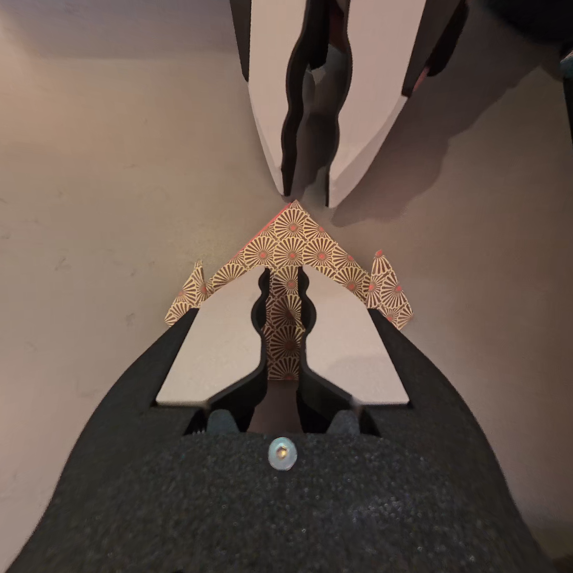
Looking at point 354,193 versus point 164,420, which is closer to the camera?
point 164,420

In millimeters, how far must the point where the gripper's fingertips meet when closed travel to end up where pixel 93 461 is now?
111

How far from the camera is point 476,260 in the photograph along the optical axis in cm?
14.7

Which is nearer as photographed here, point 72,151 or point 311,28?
point 311,28

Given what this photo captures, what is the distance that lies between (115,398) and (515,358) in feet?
0.628

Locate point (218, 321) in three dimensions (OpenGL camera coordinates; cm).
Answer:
(-2.5, -1.3, -8.8)

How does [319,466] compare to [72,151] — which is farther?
[72,151]

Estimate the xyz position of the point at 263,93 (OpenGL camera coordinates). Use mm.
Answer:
(-11, 94, -117)

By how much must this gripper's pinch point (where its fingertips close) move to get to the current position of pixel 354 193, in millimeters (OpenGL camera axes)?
(45, 50, -12)

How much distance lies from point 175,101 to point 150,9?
82 mm

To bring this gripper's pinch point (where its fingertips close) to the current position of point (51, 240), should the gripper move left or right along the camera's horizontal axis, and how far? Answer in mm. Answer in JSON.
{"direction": "left", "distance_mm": 147}

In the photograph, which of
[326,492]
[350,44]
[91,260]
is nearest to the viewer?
[326,492]

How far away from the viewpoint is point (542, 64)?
0.168 m

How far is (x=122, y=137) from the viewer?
0.162m

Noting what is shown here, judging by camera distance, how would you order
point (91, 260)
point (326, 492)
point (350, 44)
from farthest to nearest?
point (91, 260), point (350, 44), point (326, 492)

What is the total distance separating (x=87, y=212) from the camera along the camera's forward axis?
0.154 m

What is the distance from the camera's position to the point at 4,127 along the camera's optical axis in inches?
6.46

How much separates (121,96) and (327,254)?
18.1 cm

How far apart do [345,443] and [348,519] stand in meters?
0.012

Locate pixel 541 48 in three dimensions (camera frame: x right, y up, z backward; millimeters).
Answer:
(180, 168, -170)

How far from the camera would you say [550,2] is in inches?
6.24

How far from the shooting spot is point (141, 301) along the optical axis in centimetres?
14.5

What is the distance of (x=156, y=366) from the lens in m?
0.071

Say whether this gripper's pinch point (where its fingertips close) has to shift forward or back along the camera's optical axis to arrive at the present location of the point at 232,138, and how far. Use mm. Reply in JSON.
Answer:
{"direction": "forward", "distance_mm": 19}

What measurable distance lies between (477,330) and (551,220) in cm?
8.7

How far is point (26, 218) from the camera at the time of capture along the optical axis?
15.4 cm

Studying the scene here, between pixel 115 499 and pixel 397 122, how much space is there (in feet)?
0.716
